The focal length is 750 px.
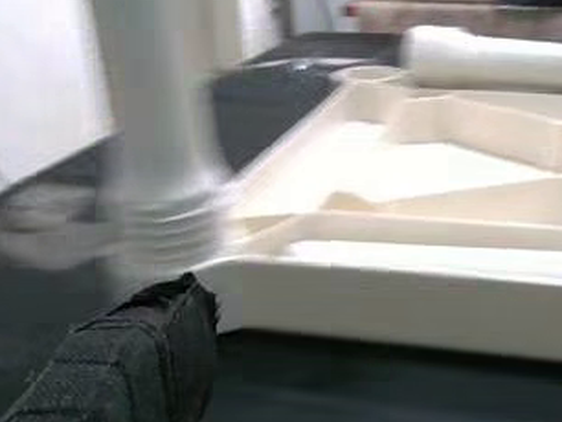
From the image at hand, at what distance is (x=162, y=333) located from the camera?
8.9cm

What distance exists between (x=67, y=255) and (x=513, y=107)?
30.2cm

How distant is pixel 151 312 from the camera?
0.309 ft

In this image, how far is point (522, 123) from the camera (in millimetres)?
458

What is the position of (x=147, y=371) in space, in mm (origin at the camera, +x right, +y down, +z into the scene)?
(-14, 17, 83)

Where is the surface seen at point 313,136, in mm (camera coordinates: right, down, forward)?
(21, -47, 477)

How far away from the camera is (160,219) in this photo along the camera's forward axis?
29.5 cm

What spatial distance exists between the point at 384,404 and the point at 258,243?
0.087 meters

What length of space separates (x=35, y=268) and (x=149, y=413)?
318 millimetres

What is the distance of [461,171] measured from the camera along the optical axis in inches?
17.42

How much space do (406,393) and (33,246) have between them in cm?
23.0

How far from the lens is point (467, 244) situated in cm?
29.2

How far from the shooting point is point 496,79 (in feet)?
1.697

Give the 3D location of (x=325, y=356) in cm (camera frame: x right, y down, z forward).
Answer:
(1.8, 5.7, 28.9)

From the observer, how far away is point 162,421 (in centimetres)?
8.6

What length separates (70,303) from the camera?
0.349 metres
